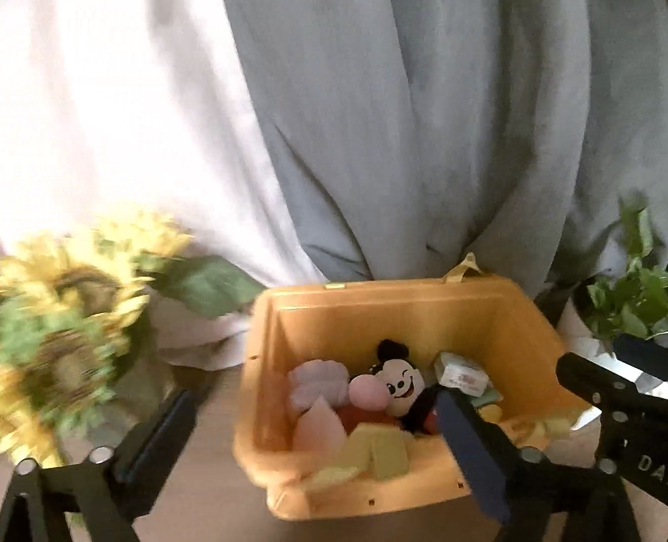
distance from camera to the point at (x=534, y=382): 25 cm
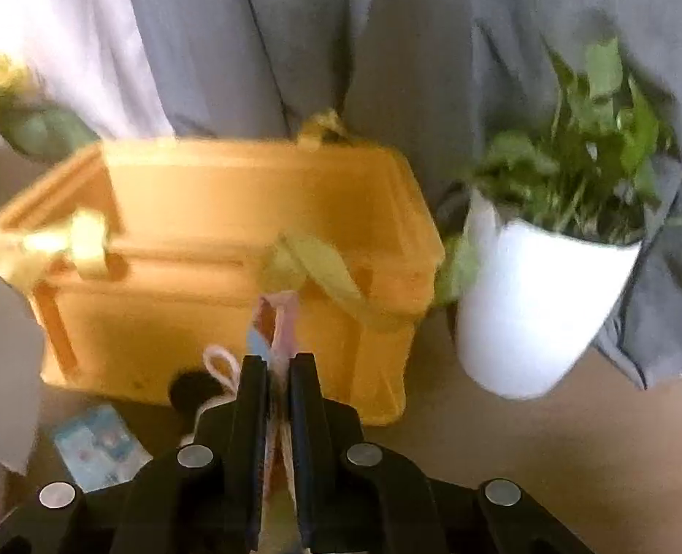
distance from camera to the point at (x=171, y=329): 27 cm
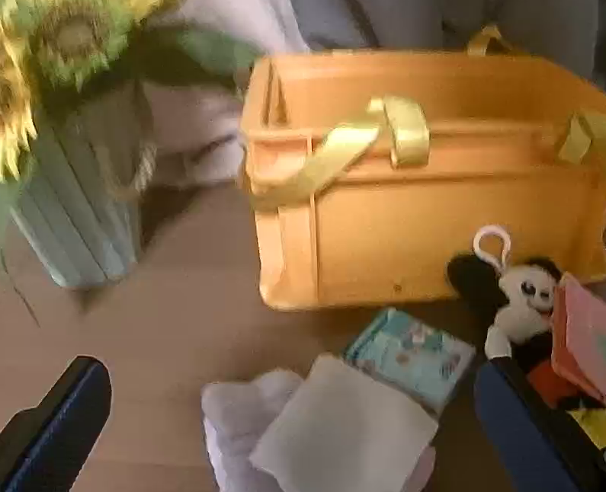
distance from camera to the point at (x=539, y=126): 26 cm
